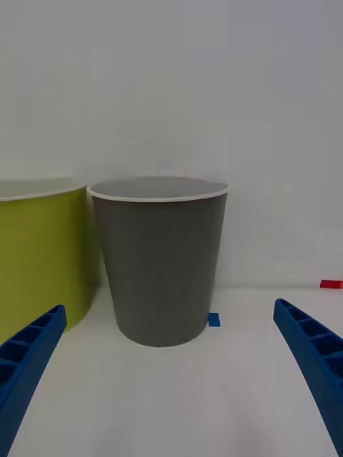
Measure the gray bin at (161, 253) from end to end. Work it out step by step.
Real size: about 28.2 cm
Opposite edges: (157, 177), (157, 346)
Apparent size = 346 - 177 = 169 px
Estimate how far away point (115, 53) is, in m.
0.46
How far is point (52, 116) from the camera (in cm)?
49.1
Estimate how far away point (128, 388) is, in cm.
34.4
